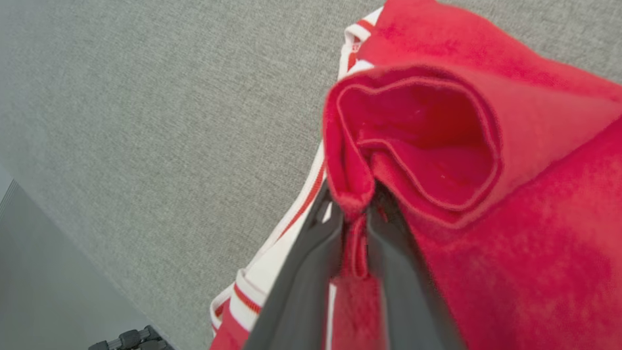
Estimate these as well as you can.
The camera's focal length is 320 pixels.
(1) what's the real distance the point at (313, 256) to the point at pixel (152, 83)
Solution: Approx. 0.171 meters.
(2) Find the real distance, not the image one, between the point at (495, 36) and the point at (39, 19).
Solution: Approx. 0.334 meters.
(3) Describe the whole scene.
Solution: A bunched red cloth with white and red stripes along its edge lies on a plain grey surface. Two dark gripper fingers reach in from the bottom and hold a fold of it. A smooth grey area and a small black object are visible at the lower left.
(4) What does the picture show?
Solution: A dark gripper is pinching a piece of red fabric with white and red striped edging, lying on a grey surface.
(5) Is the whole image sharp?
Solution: No, the dark gripper fingers at the bottom are blurry, while much of the fabric is clearer.
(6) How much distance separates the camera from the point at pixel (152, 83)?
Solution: Approx. 0.198 meters.
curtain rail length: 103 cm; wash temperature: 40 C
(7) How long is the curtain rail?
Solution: The curtain rail is 103 cm long.
